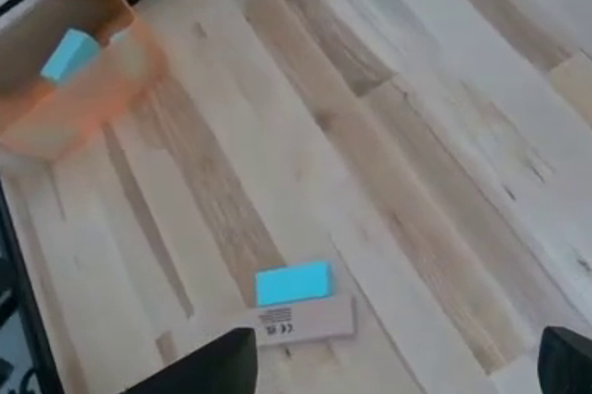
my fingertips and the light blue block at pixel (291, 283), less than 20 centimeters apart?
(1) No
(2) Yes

1

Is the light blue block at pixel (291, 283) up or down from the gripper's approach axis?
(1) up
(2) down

2

